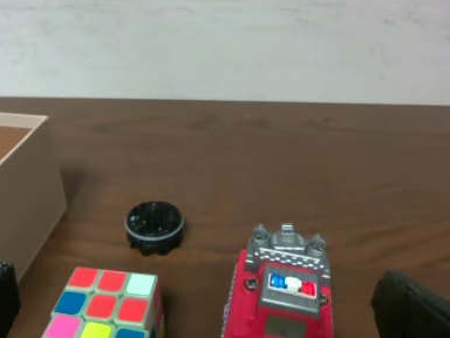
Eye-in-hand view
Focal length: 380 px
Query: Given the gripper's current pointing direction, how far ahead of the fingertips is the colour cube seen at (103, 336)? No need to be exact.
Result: Approximately 0.07 meters.
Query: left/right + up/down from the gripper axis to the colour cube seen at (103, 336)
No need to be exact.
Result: The sideways and vertical offset from the gripper's axis to the colour cube seen at (103, 336) is 0.05 meters left and 0.10 meters down.
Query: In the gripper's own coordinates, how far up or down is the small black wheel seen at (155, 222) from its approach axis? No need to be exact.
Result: The up/down move of the end effector in its own frame that lines it up with the small black wheel seen at (155, 222) is 0.12 meters down.
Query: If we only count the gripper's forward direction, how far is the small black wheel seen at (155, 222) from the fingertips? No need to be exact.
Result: Around 0.22 meters to go.
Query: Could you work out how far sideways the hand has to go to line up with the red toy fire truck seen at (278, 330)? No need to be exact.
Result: Roughly 0.05 meters right for the red toy fire truck.
